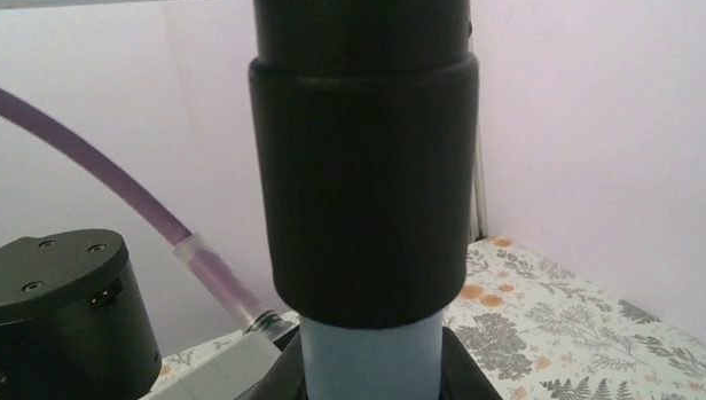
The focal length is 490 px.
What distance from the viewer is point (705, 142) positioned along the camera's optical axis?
49.0 cm

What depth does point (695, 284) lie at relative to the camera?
0.549m

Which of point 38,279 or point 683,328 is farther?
point 683,328

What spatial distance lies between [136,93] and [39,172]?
15.4cm

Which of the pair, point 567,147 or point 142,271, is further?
point 142,271

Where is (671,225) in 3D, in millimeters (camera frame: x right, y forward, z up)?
(370, 557, -29)

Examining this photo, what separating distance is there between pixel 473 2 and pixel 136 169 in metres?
0.561

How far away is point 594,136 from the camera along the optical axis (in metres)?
0.621

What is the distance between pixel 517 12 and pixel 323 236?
71.6 centimetres

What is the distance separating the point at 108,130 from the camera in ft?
2.118

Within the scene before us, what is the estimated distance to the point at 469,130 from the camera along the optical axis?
0.062 metres

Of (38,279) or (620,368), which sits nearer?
(38,279)

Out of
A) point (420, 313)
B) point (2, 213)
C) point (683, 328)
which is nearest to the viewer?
point (420, 313)

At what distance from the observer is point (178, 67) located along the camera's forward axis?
65.7cm

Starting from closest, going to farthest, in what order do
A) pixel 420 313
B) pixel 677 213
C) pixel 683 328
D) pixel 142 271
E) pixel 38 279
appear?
pixel 420 313
pixel 38 279
pixel 677 213
pixel 683 328
pixel 142 271

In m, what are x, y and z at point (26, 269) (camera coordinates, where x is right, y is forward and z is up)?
(-0.118, 0.181, -0.025)

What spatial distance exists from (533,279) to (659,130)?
0.296 m

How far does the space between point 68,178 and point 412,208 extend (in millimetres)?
693

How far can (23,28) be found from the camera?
0.580 m

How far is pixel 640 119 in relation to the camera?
1.813ft

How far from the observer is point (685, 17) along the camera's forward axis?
0.469 m

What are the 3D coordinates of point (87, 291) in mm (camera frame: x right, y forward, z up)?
(-91, 173, -31)
